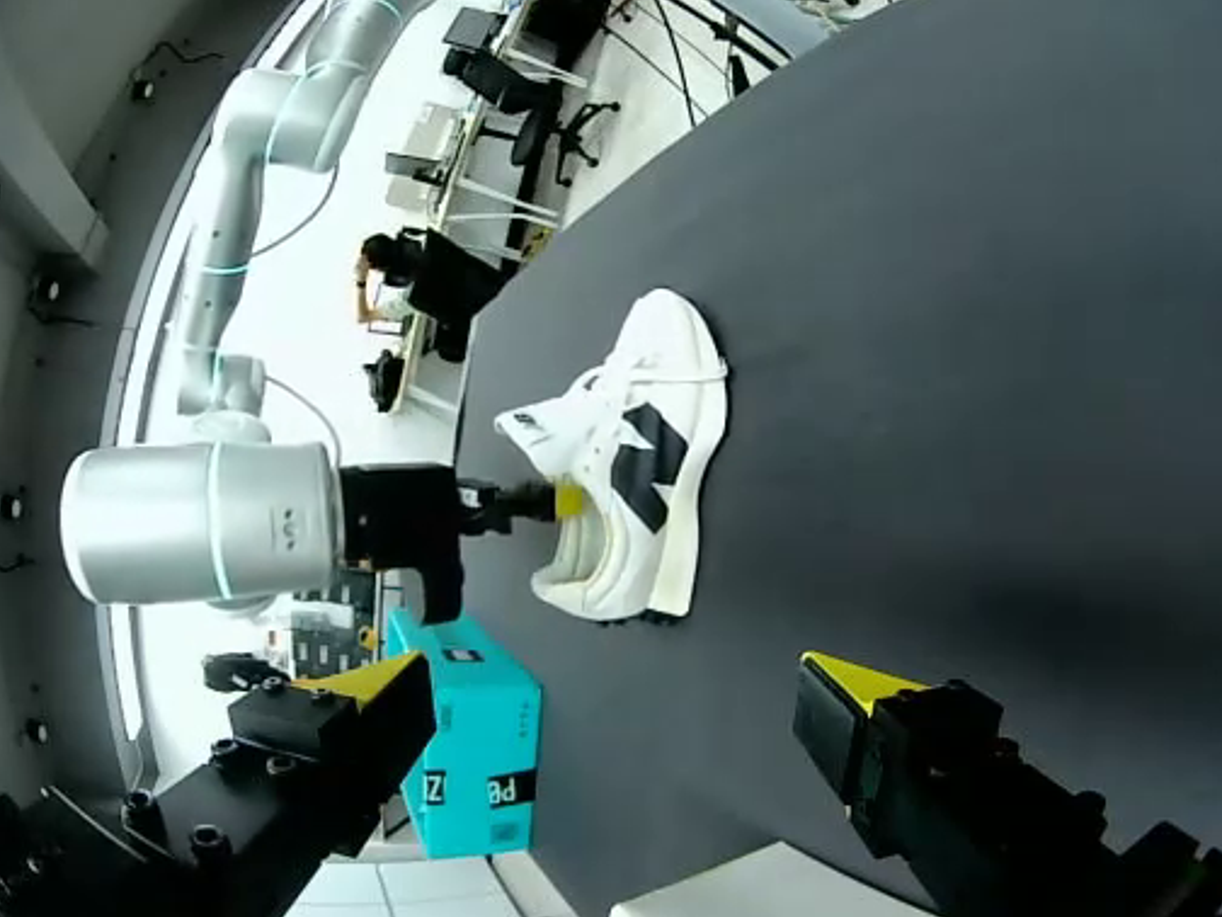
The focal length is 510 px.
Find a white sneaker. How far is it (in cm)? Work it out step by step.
Position in the image: (634, 433)
Endpoints: (611, 352), (611, 619)
Size in the image = 619 - 352 = 267 px
Physical size ≈ 21.7 cm
Distance from the camera = focal length · physical size / size in the image = 510 · 21.7 / 267 = 41.4 cm
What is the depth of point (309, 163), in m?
0.451
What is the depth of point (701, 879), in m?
0.237
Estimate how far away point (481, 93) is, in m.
2.564
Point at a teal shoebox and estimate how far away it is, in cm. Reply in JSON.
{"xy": [466, 789], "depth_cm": 55.9}
